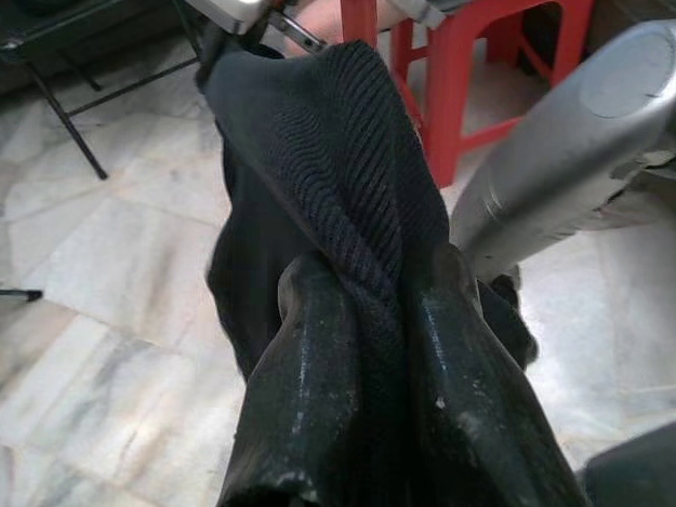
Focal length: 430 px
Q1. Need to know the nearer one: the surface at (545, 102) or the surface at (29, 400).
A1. the surface at (545, 102)

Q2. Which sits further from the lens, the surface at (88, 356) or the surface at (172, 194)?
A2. the surface at (172, 194)

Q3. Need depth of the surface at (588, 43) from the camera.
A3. approximately 77.7 cm

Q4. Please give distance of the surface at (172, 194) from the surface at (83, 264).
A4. approximately 28.1 cm

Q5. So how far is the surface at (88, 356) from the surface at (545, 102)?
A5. approximately 102.4 cm

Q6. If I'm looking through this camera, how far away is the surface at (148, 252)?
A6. approximately 106.4 cm

